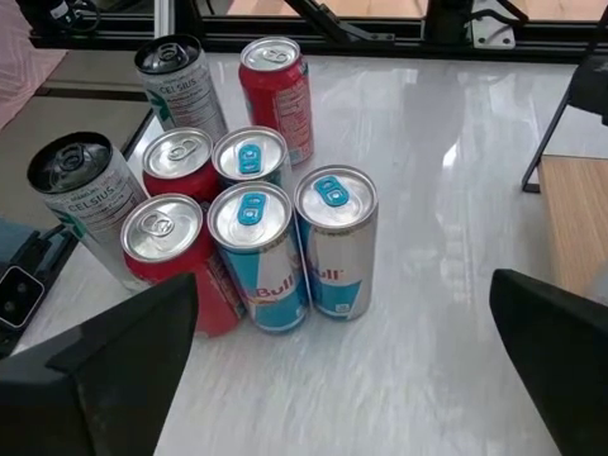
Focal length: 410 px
If a pointer landed on the red can at 274,70 when it was meant for the black-topped can at 170,61, which direction would correct it, right or left?
Options: left | right
Answer: left
Suppose the image were accidentally flipped top-to-bottom. On which side of centre would the black-topped can at 170,61 then be, right or left?
Options: right | left
Answer: left
